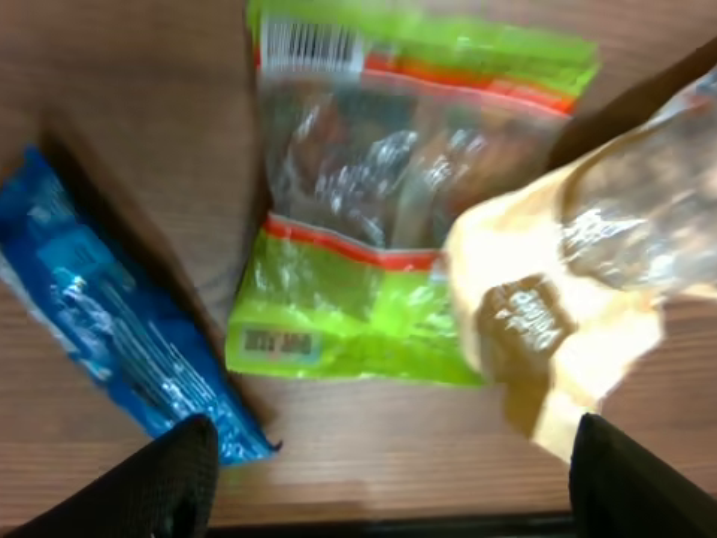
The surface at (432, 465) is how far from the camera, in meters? ~0.324 m
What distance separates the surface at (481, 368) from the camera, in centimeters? ~21.7 cm
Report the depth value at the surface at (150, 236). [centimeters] ~23.1 cm
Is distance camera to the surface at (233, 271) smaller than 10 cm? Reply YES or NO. NO
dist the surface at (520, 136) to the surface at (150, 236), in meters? ~0.171 m
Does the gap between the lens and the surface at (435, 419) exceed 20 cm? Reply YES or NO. YES
